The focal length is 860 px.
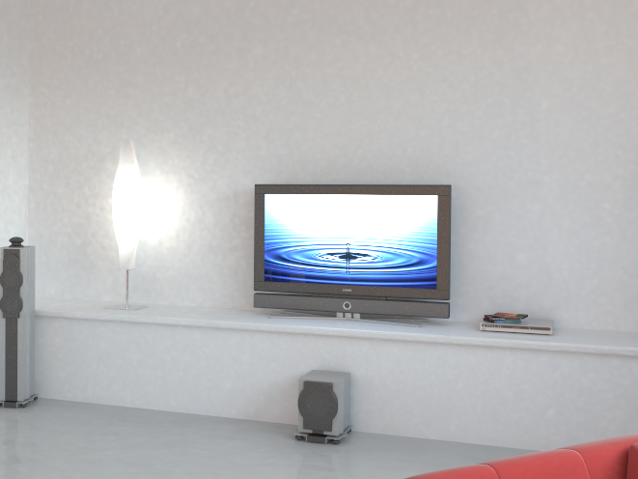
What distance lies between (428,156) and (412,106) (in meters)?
0.36

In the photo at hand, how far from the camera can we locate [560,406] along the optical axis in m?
5.15

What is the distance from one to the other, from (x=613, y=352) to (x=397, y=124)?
2051 millimetres

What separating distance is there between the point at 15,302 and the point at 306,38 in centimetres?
277

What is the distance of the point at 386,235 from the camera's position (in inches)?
227

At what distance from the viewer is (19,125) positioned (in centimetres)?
668

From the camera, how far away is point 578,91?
5.61 metres

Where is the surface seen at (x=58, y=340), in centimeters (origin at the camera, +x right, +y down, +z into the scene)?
(-188, 73, 610)

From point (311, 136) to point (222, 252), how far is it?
1092 mm

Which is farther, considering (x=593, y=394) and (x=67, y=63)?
(x=67, y=63)

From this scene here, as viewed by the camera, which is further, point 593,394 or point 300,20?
point 300,20

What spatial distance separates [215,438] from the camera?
5242 mm

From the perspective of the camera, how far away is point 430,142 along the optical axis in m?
5.89

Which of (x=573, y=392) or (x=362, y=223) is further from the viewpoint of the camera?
(x=362, y=223)

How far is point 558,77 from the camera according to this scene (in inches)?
222

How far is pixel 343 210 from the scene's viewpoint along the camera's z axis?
583 centimetres

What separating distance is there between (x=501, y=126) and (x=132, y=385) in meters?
3.08

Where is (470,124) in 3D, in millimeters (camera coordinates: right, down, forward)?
(1013, -775, 5807)

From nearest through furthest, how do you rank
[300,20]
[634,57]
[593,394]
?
1. [593,394]
2. [634,57]
3. [300,20]

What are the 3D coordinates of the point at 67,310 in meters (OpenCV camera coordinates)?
(-1.81, 0.51, 6.07)

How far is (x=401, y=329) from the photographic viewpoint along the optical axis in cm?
547

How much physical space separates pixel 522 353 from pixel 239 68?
9.32 feet

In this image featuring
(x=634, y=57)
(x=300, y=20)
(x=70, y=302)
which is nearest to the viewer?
(x=634, y=57)
